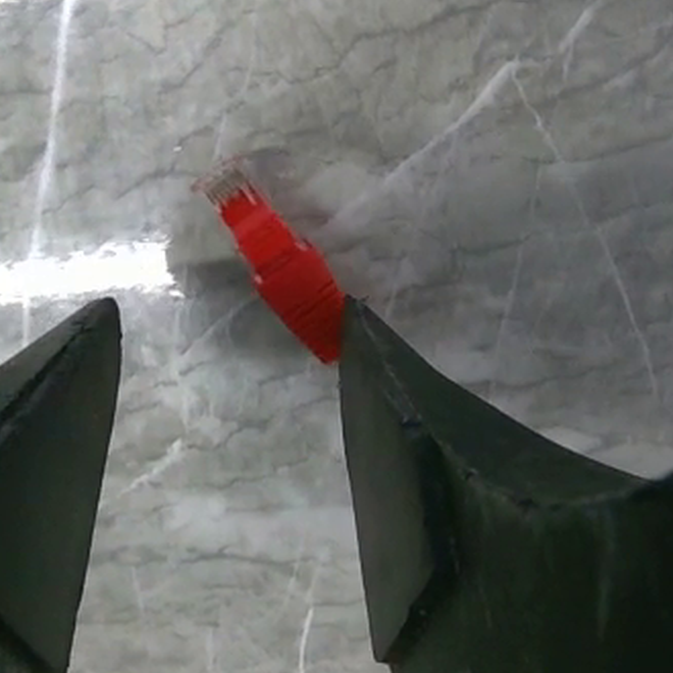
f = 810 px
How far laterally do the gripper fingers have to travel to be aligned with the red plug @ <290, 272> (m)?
Right 0.012 metres.
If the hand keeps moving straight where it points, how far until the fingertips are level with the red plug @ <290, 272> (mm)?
6 millimetres.
